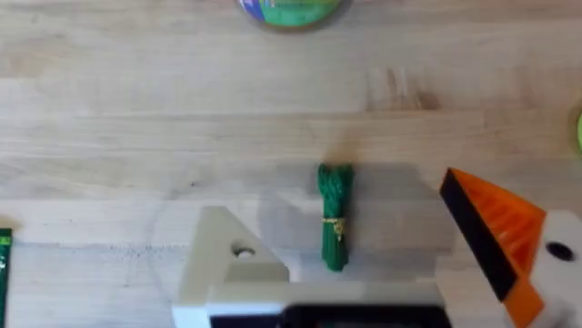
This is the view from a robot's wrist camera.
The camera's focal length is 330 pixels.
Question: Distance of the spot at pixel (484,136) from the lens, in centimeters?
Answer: 32.2 centimeters

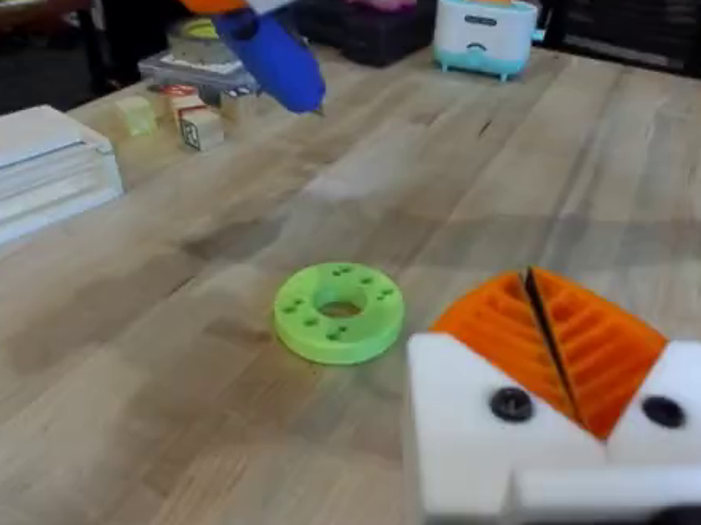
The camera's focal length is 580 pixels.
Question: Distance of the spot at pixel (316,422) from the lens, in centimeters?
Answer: 34.1 centimeters

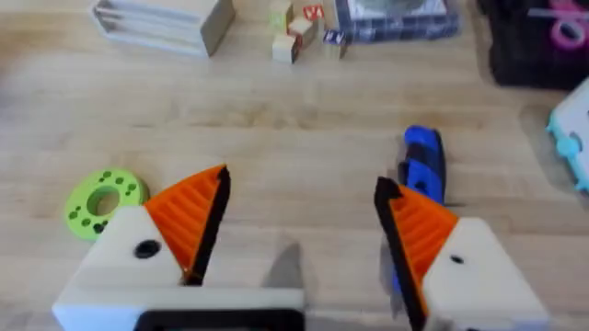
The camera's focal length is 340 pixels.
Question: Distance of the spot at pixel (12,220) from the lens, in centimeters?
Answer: 40.1 centimeters

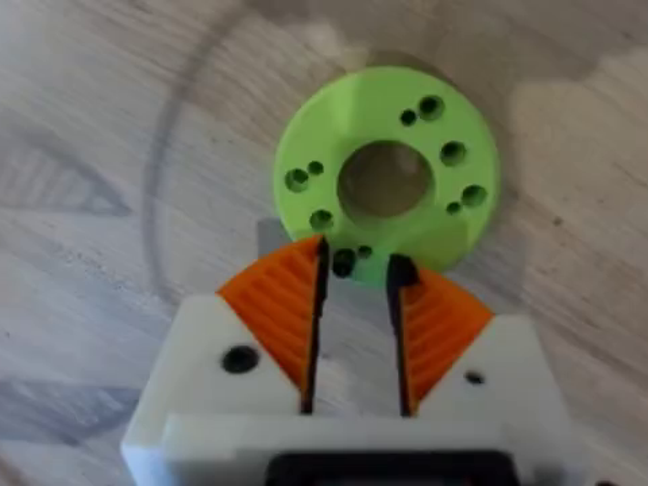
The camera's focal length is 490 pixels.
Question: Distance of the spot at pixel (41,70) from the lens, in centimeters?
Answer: 20.4 centimeters

